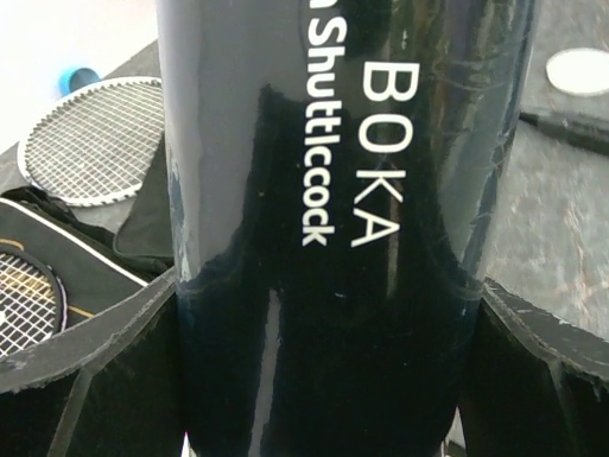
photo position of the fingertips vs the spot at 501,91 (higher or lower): Lower.
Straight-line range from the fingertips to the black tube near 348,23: 9 centimetres.
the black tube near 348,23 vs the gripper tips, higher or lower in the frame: Higher.
